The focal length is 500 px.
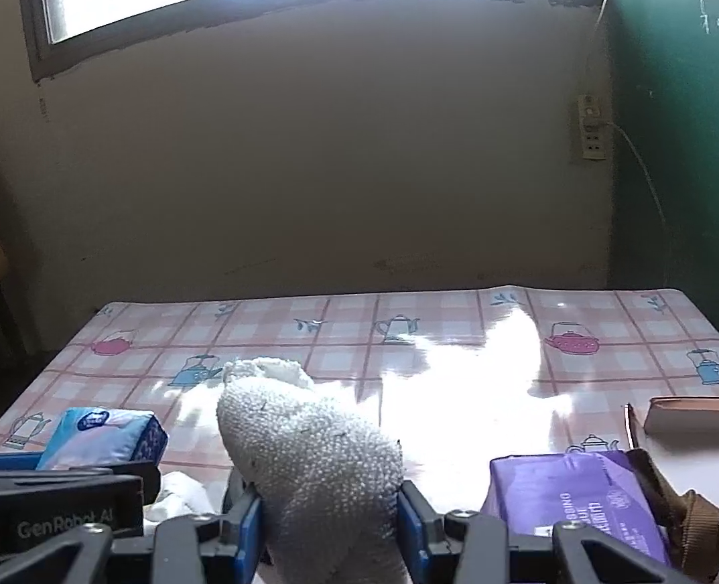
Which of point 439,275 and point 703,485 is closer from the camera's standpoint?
point 703,485

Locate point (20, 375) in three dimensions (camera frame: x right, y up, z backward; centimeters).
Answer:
(-103.5, -21.7, -125.4)

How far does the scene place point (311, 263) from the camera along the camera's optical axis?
124.6cm

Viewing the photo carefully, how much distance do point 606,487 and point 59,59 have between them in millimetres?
1363

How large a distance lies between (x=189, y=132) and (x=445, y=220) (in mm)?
649

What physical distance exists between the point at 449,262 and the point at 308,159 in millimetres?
429

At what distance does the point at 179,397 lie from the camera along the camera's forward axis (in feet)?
1.630

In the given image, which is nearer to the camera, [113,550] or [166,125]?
[113,550]

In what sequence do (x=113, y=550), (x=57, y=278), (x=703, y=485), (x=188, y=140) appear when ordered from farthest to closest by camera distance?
1. (x=57, y=278)
2. (x=188, y=140)
3. (x=703, y=485)
4. (x=113, y=550)

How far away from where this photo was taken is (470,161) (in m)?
1.141

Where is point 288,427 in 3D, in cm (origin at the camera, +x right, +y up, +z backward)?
(-1.8, -3.4, -12.2)

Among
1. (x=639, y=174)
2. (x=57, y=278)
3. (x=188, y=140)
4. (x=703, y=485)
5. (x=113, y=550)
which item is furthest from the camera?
(x=57, y=278)

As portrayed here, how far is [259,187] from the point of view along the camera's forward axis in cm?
116.5

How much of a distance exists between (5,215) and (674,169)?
5.425 feet

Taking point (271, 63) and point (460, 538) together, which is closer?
point (460, 538)

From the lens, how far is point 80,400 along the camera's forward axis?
505 millimetres

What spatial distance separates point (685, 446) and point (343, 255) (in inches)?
38.16

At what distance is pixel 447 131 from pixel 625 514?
1014 millimetres

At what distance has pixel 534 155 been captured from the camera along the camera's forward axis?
3.699 ft

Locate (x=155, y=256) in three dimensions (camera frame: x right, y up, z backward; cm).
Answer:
(-52.6, 10.6, -122.5)

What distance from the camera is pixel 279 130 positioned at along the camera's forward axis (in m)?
1.113

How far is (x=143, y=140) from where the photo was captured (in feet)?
3.619

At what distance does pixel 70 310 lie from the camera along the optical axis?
4.196ft
